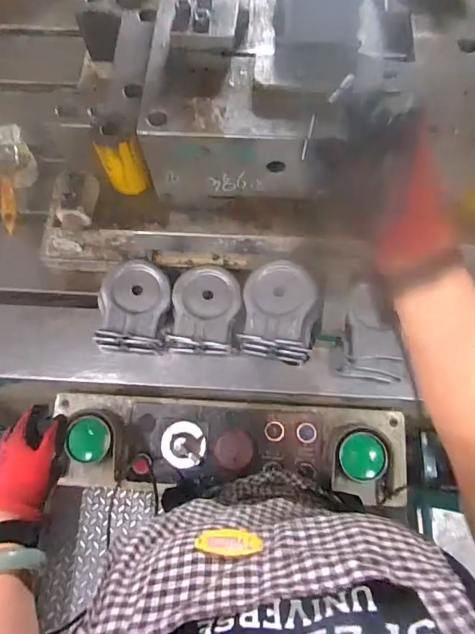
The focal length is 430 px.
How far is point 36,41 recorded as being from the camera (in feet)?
2.999

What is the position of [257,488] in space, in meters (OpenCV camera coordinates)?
(0.025, 0.212, 0.536)

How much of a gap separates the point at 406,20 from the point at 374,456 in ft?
1.996

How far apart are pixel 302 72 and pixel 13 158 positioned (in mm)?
503

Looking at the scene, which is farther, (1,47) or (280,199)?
(1,47)

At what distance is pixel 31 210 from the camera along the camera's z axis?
29.74 inches

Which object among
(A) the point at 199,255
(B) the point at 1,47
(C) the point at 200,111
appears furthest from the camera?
(B) the point at 1,47

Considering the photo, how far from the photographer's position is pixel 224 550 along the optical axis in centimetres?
30.8

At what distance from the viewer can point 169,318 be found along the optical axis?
639mm

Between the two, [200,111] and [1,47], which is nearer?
[200,111]

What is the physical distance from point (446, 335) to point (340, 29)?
35.1 cm

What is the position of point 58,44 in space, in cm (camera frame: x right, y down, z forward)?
(-38.1, -58.0, 92.5)

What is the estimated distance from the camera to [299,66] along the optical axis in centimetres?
48.0

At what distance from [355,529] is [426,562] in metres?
0.048

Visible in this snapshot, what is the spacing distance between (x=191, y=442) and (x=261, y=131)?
0.461 meters

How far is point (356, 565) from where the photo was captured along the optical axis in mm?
263

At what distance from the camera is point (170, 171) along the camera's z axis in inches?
20.86

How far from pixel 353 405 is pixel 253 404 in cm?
15.6

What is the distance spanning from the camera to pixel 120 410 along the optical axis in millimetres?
697

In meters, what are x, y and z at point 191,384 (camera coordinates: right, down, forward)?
(-0.070, 0.102, 0.659)

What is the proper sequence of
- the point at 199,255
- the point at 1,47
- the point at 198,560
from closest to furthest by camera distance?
the point at 198,560, the point at 199,255, the point at 1,47

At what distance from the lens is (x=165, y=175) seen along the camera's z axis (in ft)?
1.752
